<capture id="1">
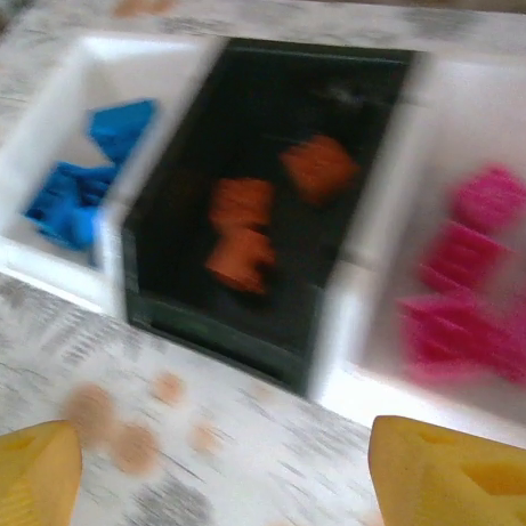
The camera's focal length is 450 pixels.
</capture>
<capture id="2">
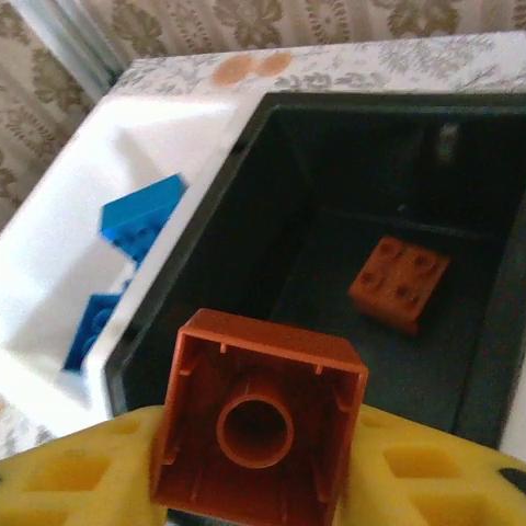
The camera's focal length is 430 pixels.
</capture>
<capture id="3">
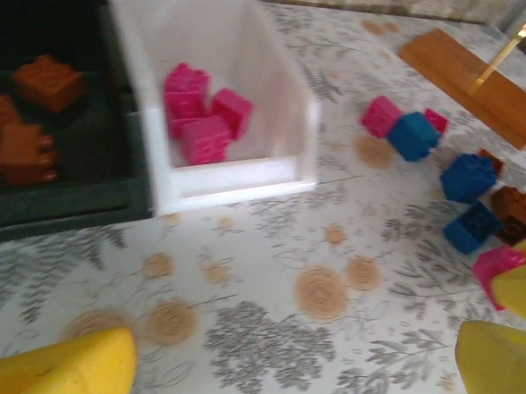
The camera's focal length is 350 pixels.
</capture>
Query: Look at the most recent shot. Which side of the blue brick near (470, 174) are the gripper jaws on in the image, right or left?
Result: Left.
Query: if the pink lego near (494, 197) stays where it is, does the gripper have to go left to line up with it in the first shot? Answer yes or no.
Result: No.
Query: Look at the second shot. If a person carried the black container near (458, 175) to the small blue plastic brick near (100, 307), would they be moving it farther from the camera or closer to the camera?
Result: Farther.
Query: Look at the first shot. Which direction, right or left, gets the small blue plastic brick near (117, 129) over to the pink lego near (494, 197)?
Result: Right.
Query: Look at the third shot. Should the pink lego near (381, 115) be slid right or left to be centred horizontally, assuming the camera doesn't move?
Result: Left.
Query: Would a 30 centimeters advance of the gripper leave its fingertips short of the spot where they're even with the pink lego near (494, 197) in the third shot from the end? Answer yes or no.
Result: No.
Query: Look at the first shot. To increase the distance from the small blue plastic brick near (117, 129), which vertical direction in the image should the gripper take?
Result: Down.
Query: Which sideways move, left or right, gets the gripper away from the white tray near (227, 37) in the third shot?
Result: Right.
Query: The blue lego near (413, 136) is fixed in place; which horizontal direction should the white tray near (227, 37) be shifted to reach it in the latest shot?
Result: Right.
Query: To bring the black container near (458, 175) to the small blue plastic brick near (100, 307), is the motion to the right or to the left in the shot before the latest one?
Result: Left.
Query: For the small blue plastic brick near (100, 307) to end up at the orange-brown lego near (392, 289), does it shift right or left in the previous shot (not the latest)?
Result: Right.
